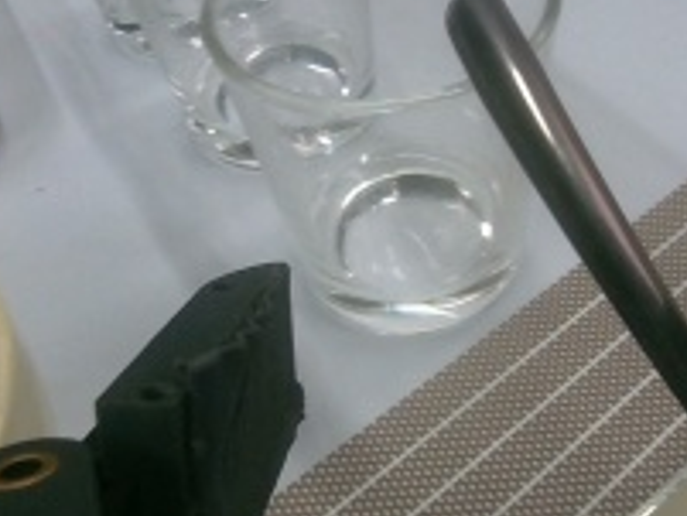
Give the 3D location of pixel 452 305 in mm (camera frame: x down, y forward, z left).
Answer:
(13, 193, -29)

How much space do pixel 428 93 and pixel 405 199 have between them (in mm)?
30

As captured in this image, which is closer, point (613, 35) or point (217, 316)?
point (217, 316)

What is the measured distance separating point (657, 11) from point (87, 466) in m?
0.27

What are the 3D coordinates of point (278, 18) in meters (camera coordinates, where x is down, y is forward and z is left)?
(-0.056, 0.179, 0.015)

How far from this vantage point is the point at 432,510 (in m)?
0.17

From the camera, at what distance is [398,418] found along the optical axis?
0.611ft

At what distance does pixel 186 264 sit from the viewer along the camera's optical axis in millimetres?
228

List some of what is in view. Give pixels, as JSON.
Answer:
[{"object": "dark utensil handle", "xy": [586, 216]}]

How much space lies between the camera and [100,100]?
28.2 cm

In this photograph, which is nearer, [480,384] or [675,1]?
[480,384]

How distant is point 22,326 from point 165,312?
0.04 m

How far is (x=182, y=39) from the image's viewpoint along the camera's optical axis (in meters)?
0.21

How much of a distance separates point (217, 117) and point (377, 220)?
97 millimetres

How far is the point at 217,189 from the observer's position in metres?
0.25

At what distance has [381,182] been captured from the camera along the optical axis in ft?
0.49

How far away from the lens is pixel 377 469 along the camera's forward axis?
17.9 centimetres

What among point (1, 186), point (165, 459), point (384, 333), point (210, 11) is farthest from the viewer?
point (1, 186)
